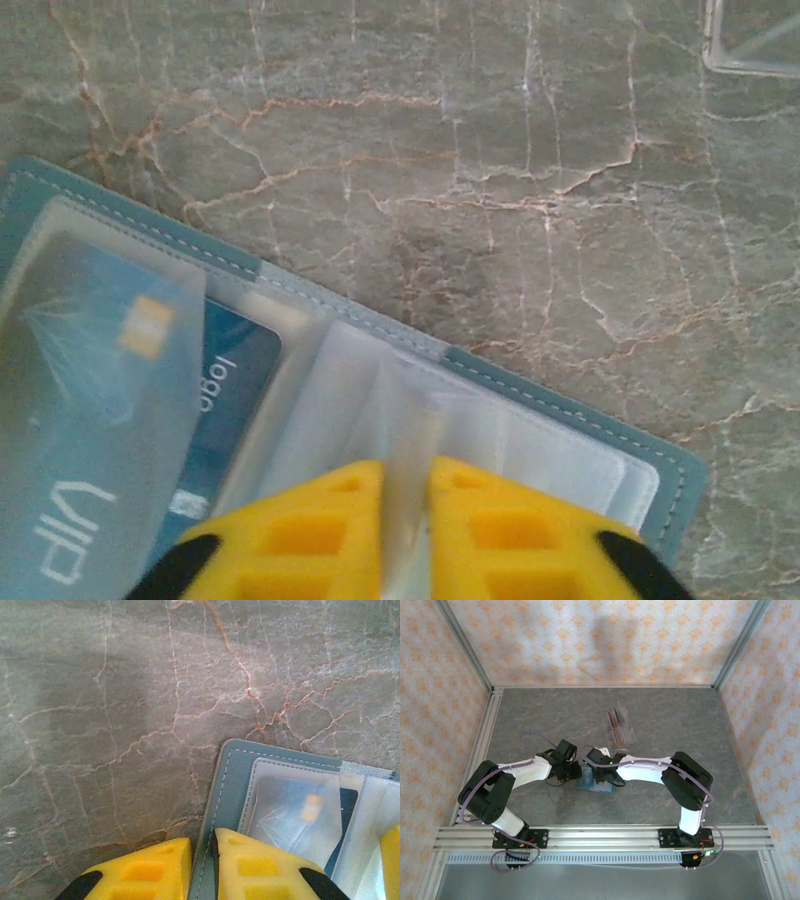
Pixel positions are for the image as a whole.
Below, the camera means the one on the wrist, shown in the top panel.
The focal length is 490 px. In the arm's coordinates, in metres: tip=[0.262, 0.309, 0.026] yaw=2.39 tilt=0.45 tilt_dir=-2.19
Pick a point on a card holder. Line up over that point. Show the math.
Card holder: pixel (550, 439)
Spot straight below the gripper: (409, 462)
Offset right in the image ≈ 0.029 m
Offset up in the image ≈ 0.005 m
Image right, in the arm's axes = (cos(yaw), sin(yaw)) = (cos(2.39), sin(2.39)) = (-0.731, 0.683)
Image up, in the arm's axes = (-sin(yaw), cos(yaw)) = (-0.683, -0.731)
Move = offset right × image right + offset up × image up = 0.029 × (-0.731, 0.683) + 0.005 × (-0.683, -0.731) = (-0.025, 0.016) m
Goal = tip + move = (0.262, 0.309) + (-0.025, 0.016) = (0.237, 0.325) m
Length of the move = √((-0.025)² + 0.016²) = 0.030 m
Lined up to begin with (within 0.02 m)? 0.030 ≥ 0.02, so no
